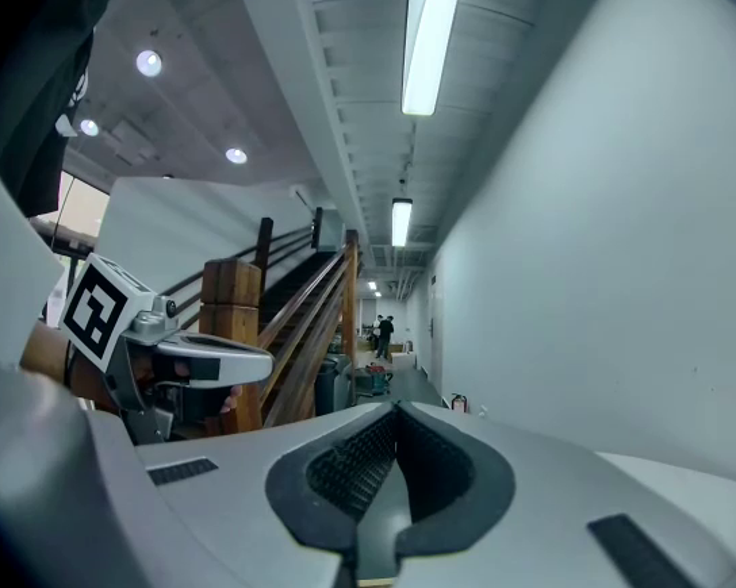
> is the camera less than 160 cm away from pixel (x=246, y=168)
No
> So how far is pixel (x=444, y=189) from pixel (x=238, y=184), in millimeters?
2747
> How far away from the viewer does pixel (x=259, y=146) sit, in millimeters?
2179
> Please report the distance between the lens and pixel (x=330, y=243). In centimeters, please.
518.5
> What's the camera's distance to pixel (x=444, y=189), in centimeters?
219.7
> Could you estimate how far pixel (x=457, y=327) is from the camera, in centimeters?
203.4
